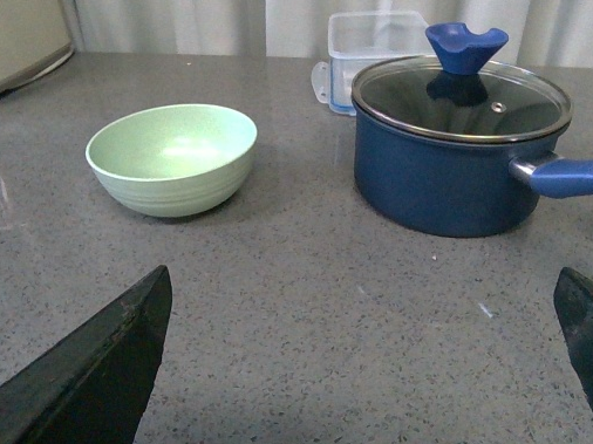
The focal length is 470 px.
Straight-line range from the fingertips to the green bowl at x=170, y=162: 364 millimetres.
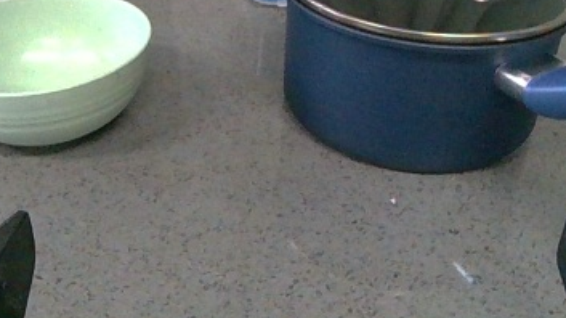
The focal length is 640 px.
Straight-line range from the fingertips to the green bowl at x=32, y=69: 365 millimetres.
